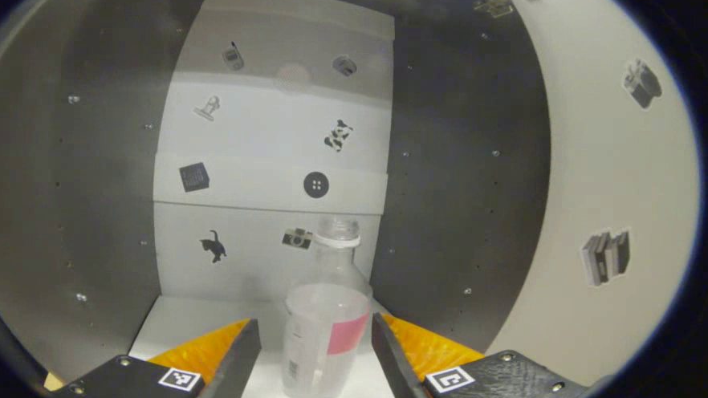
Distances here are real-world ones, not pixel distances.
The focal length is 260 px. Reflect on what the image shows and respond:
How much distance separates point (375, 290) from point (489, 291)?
0.247m

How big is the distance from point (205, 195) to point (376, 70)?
1.243ft

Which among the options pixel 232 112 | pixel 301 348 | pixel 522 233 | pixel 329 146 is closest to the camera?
pixel 301 348

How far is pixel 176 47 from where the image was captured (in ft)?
0.802

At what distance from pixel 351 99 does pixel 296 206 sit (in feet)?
0.719

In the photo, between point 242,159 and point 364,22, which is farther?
point 364,22

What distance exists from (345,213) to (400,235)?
0.098 metres

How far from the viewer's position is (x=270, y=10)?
320 millimetres

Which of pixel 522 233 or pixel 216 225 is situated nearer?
pixel 522 233

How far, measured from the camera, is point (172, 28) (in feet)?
0.665

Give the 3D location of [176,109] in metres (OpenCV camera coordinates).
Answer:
(-0.255, -0.151, 0.288)

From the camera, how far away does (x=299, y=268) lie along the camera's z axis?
0.398 metres

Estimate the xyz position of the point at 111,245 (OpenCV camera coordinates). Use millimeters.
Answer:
(-238, 57, 165)

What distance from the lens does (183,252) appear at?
1.052ft

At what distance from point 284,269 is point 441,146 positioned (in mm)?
314

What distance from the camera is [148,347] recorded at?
18.1 cm

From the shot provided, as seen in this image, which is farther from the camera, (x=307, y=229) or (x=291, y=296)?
(x=307, y=229)

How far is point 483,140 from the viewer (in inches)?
9.95

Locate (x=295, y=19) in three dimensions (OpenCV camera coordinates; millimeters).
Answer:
(-89, -362, 341)

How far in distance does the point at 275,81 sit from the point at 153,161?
0.760ft

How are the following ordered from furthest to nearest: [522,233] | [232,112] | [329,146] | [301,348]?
[329,146], [232,112], [522,233], [301,348]

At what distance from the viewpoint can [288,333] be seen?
0.163m

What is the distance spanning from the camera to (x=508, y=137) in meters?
0.220
